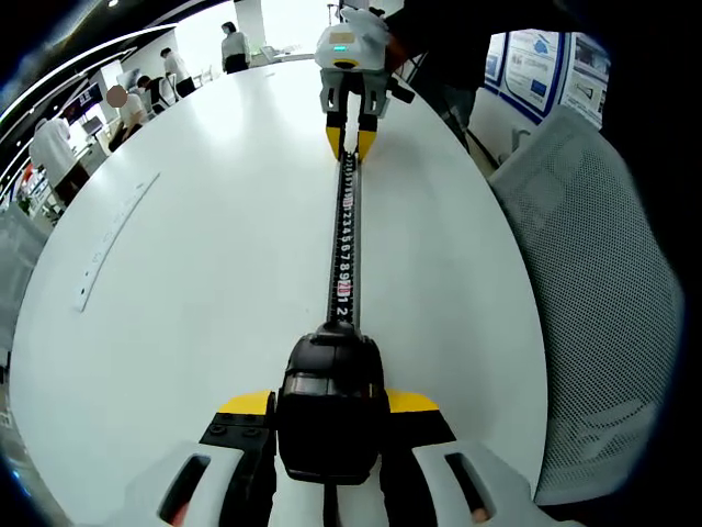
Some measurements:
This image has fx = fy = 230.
Question: From the camera's point of view, is the spot at 358,102 or the case at 330,407 farther away?
Answer: the spot at 358,102

Question: From the camera's point of view, is the spot at 495,320 or the spot at 218,239 farther away?
Answer: the spot at 218,239

Question: From the camera's point of view, is the spot at 201,295 or the spot at 275,389 farther away?
Answer: the spot at 201,295

